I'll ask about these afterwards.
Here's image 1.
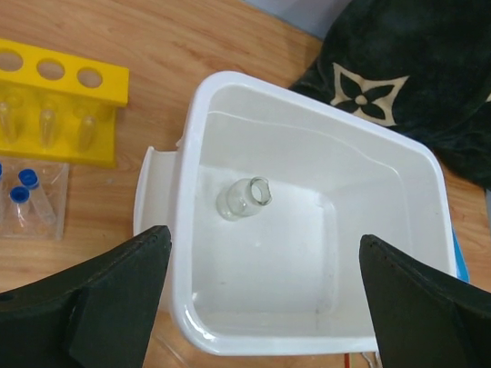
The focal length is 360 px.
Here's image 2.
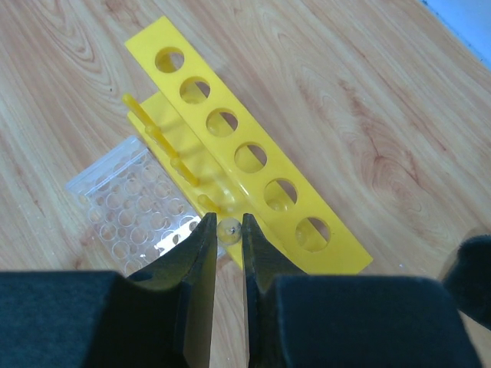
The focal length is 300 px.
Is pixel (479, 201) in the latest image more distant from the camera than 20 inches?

No.

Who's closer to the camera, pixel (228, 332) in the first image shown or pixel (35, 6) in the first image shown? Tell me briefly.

Looks like pixel (228, 332) in the first image shown.

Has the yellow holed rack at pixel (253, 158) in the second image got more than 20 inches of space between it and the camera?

No.

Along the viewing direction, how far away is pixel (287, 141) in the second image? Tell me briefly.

It's roughly 11.7 inches from the lens.

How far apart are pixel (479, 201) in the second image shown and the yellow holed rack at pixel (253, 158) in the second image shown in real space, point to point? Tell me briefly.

Close to 8.5 inches.

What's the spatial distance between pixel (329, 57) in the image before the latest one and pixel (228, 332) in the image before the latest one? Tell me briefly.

Around 18.5 inches.

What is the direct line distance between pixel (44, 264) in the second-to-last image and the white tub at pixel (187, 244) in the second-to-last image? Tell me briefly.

That's roughly 7.8 inches.

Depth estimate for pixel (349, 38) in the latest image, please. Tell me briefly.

Approximately 12.5 inches.

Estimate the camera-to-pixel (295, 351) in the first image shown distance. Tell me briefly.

It's roughly 10.6 inches from the lens.

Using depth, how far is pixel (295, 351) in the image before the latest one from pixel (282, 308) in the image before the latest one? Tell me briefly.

Roughly 8.3 inches.

